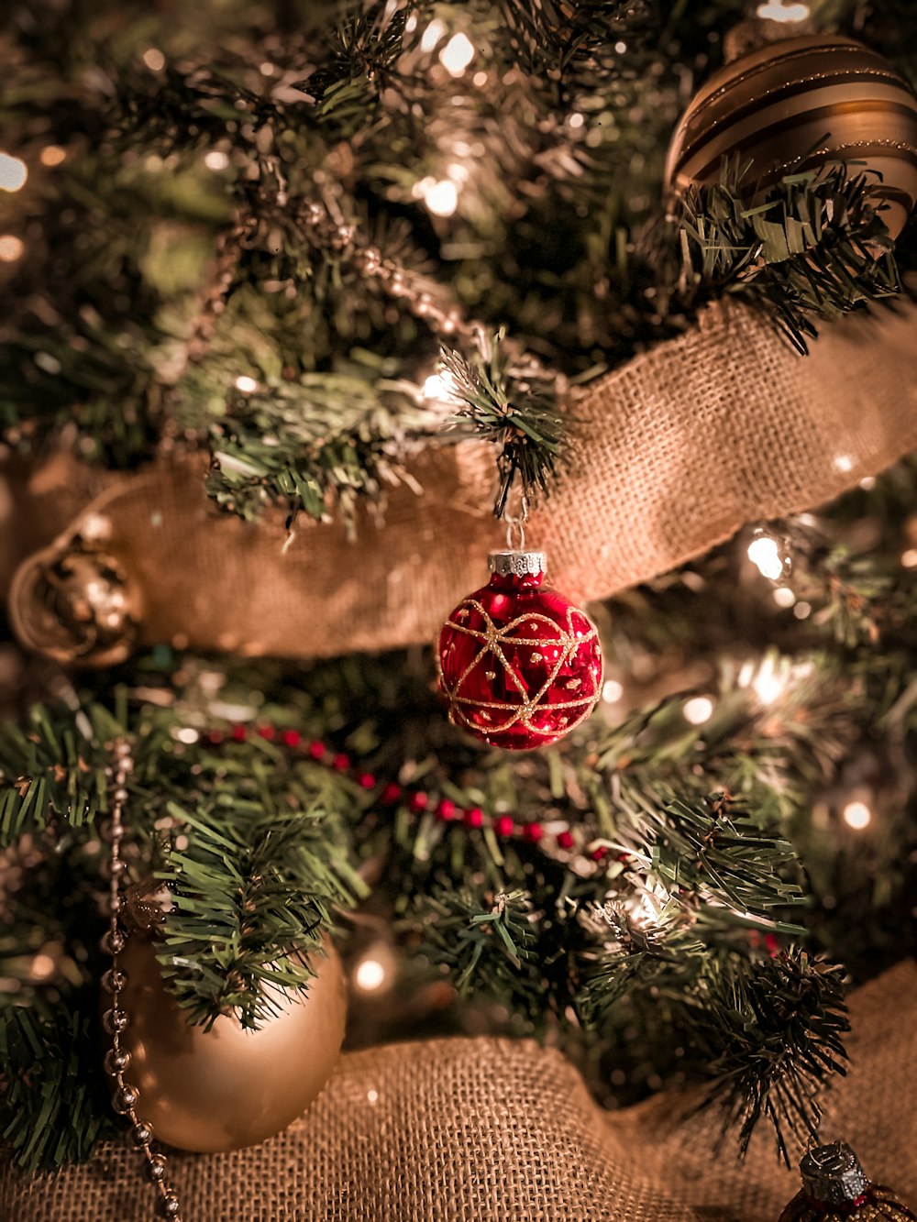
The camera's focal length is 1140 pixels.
Query: Checking: how far is the red glass ornament at (520, 659) from the gold bauble at (229, 1057)?
Result: 152 millimetres.
Query: Please tell me the depth of the red glass ornament at (520, 659) as seen from the camera.
Result: 345 millimetres.
Query: ok so the gold bauble at (229, 1057) and point (62, 614), which one is further away from the camera in this shot
Result: Point (62, 614).
